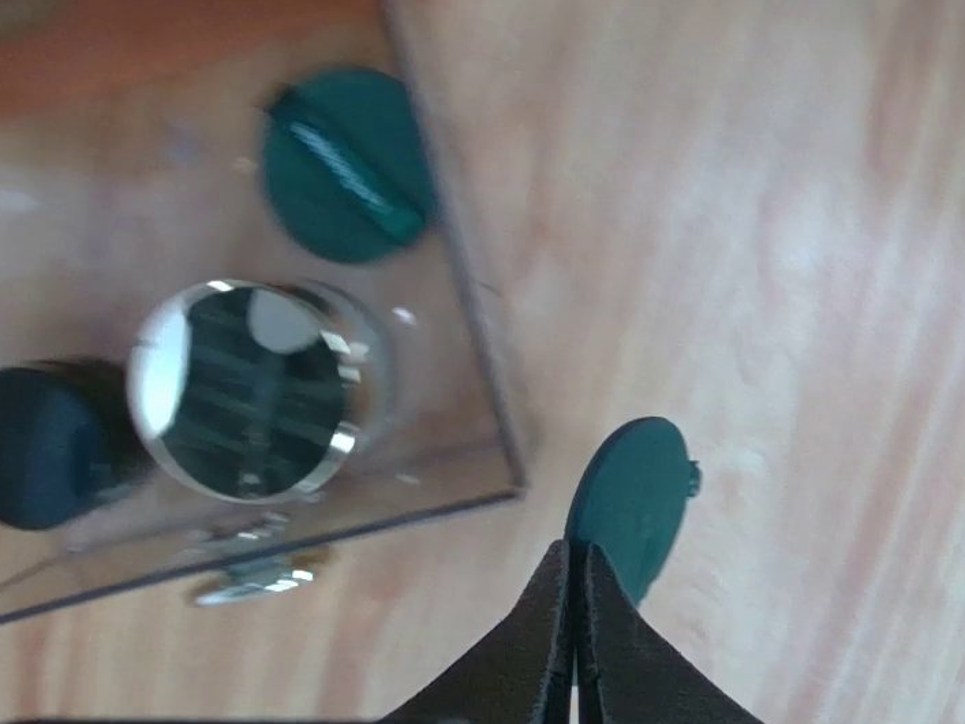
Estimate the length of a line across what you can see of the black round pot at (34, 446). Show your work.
Real span ≈ 4.3 cm
Edge pixels: (18, 366), (68, 520)
Span in pixels = √((68 − 18)² + (520 − 366)²) = 162 px
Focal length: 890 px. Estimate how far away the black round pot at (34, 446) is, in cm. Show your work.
Distance = focal length × real span / span in pixels = 890 × 4.3 / 162 = 23.6 cm
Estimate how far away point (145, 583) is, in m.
0.279
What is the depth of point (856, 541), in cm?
26.9
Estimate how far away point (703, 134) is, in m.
0.252
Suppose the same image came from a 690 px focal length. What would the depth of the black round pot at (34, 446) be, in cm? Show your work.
Distance = focal length × real span / span in pixels = 690 × 4.3 / 162 = 18.3 cm
